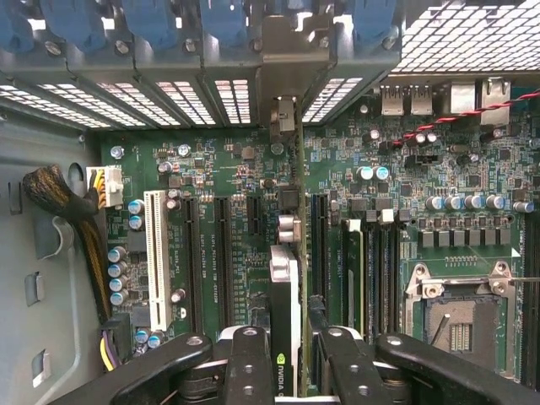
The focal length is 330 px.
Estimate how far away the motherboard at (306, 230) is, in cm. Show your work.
Real size ≈ 27.6 cm
Endpoints: (106, 217), (525, 245)
Apparent size = sqrt((525 - 106)^2 + (245 - 217)^2) = 420 px
Depth = focal length * real size / apparent size = 330 * 27.6 / 420 = 21.7 cm
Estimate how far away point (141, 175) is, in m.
0.209
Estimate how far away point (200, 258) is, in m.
0.213
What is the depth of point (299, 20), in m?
0.098
